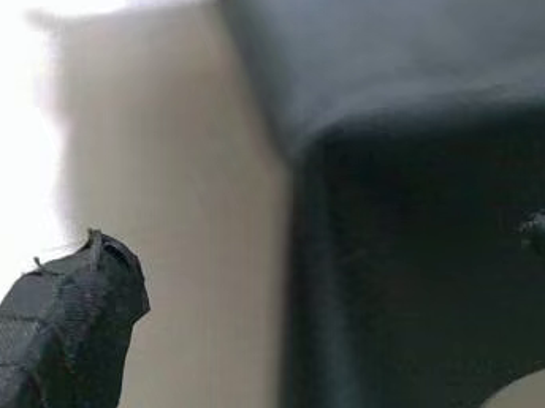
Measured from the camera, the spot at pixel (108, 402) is 9 centimetres away.
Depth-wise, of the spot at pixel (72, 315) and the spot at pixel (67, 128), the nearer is the spot at pixel (72, 315).
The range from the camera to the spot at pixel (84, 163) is 90 centimetres.
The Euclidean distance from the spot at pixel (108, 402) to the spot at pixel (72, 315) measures 2 centimetres.
